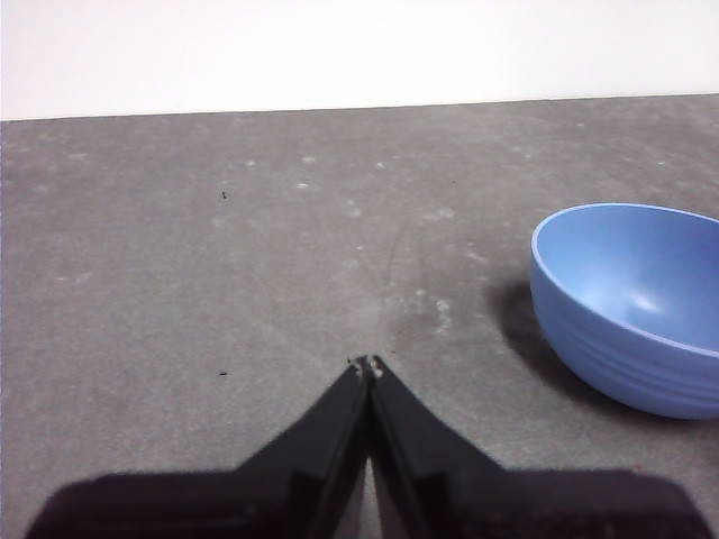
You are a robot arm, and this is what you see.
Estimate the camera's range to pixel (243,191). Report lengths in inches. Roughly 20.2 inches
please estimate depth for pixel (470,308)
Report lengths in inches. Roughly 14.1 inches
What's the depth of pixel (294,311) in this frame? Report lengths in inches. Roughly 13.7 inches
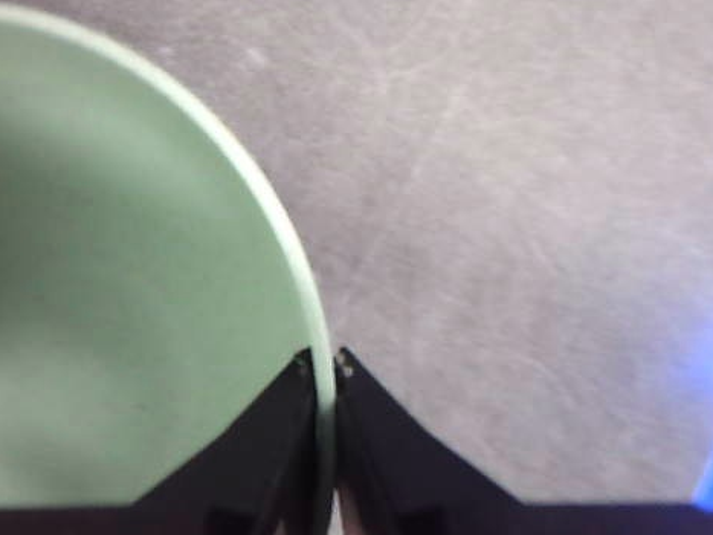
Estimate the camera's range to pixel (238,214). Report lengths in inches. Roughly 5.9 inches
please estimate depth for pixel (67,188)
Report lengths in inches. Roughly 6.4 inches
What's the depth of pixel (49,308) in this frame? Report lengths in inches. Roughly 6.8 inches
